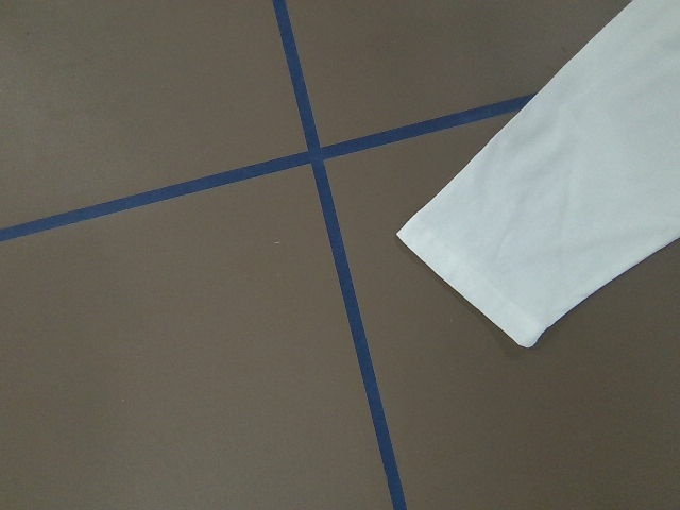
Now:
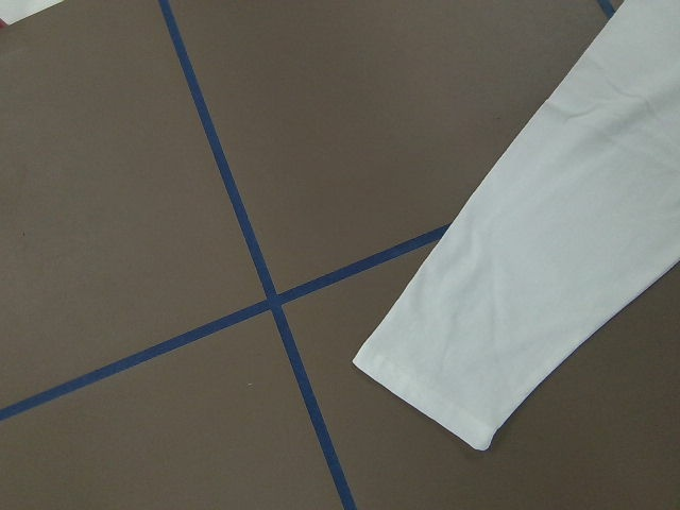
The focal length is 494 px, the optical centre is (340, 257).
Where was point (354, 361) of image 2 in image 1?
[399, 234]
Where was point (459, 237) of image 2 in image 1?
[543, 111]
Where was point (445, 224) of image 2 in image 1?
[530, 94]
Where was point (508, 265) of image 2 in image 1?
[593, 151]
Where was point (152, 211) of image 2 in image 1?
[184, 28]
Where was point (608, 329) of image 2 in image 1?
out of view
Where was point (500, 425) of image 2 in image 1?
[551, 324]
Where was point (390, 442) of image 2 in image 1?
[425, 325]
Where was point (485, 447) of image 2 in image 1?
[529, 345]
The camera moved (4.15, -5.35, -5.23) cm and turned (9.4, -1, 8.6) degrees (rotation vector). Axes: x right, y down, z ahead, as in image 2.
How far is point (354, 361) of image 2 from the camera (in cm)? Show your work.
Match in image 1: (399, 234)
Lens distortion: small
Without the rotation = (399, 234) rotated by (-9.4, 1, -8.6) degrees = (410, 306)
Disparity in x = 410 - 354 = 56 px
Pixels from centre = 410 - 340 = 70 px
Depth = (focal length * move right - pixels from centre * move ahead) / disparity = (494 * 4.15 - 70 * (-5.23)) / 56 = (2050.1 - (-366.1)) / 56 = 2416.2 / 56 = 43.1 cm
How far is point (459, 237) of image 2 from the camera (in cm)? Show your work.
Match in image 1: (543, 111)
Lens distortion: small
Without the rotation = (543, 111) rotated by (-9.4, 1, -8.6) degrees = (528, 167)
Disparity in y = 167 - 237 = -70 px
Pixels from centre = 167 - 257 = -90 px
Depth = (focal length * move down - pixels from centre * move ahead) / disparity = (494 * (-5.35) - (-90) * (-5.23)) / (-70) = (-2642.9 - 470.7) / (-70) = -3113.6 / (-70) = 44.5 cm
